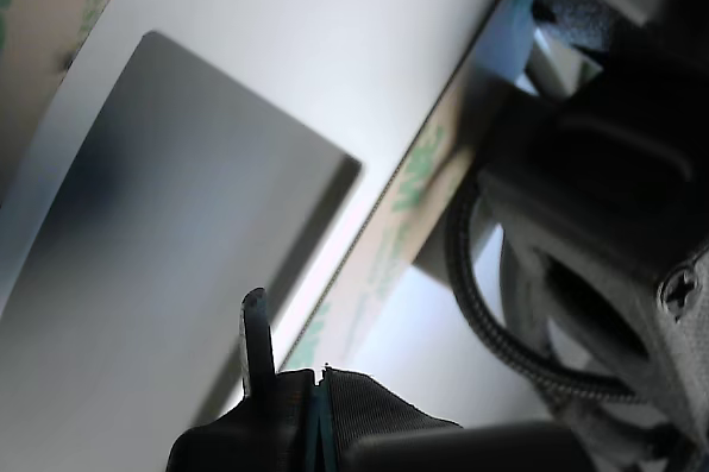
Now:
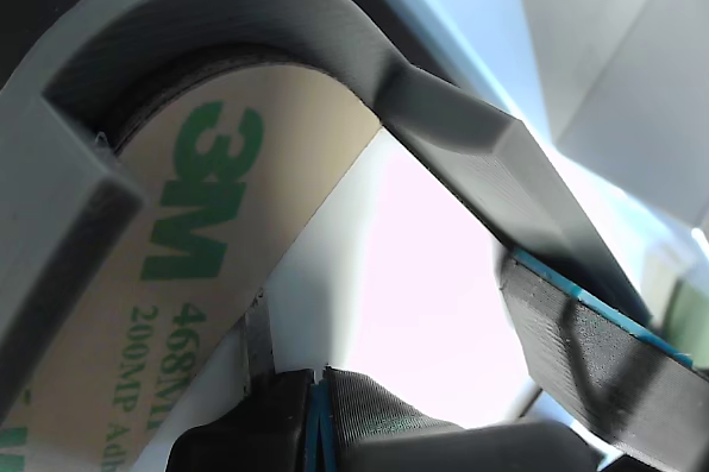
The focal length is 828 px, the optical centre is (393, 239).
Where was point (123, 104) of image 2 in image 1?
out of view
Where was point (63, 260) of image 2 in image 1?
out of view
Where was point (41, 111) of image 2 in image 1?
out of view
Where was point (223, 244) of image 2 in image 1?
out of view
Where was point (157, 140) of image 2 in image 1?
out of view
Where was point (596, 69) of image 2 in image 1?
out of view
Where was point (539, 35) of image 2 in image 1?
out of view
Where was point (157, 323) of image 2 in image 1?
out of view
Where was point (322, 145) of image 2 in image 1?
out of view
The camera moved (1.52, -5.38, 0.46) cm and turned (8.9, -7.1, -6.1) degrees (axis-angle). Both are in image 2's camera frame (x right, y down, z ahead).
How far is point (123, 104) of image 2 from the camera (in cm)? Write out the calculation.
In image 1: out of view, so can't triangulate
Estimated depth ≈ 8.7 cm
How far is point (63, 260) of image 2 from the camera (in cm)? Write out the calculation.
In image 1: out of view, so can't triangulate
Estimated depth ≈ 6.9 cm
